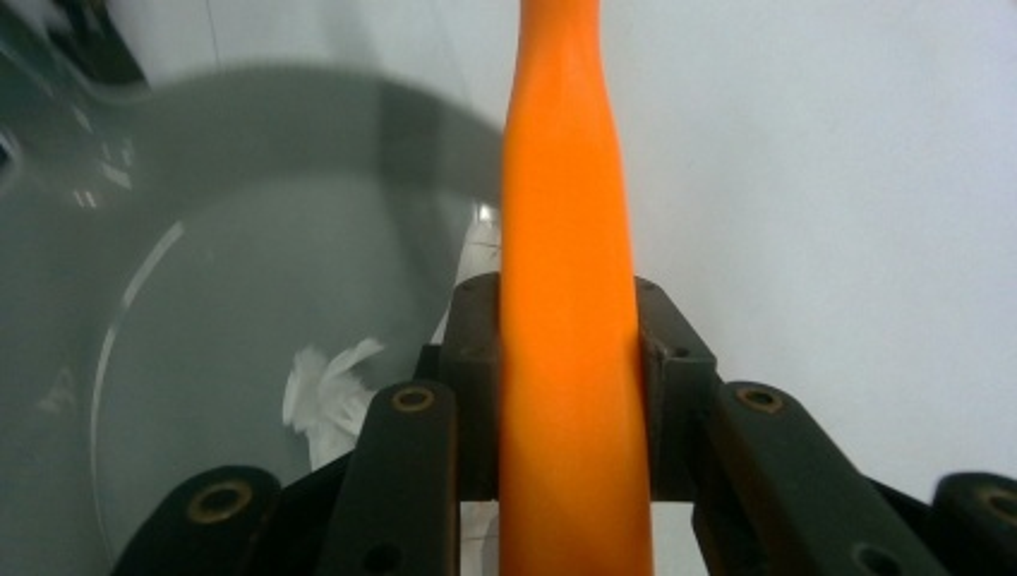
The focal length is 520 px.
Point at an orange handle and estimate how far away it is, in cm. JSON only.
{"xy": [574, 488], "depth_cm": 7.5}
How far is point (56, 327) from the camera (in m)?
0.161
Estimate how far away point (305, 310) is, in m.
0.171
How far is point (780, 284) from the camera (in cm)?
19.4
